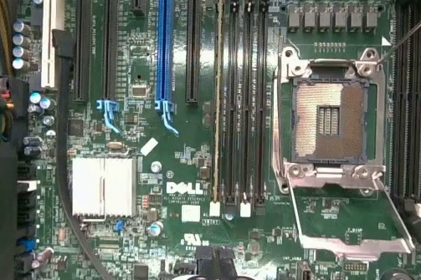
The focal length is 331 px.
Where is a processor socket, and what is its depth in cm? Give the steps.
Location: (330, 123)
Edges: (329, 163), (330, 81)
Size in pixels = sqrt((330 - 329)^2 + (163 - 81)^2) = 82 px
Physical size: about 5.8 cm
Depth = focal length * physical size / size in pixels = 331 * 5.8 / 82 = 23.4 cm
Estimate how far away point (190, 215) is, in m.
0.240
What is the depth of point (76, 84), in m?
0.236
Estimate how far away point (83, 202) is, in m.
0.237
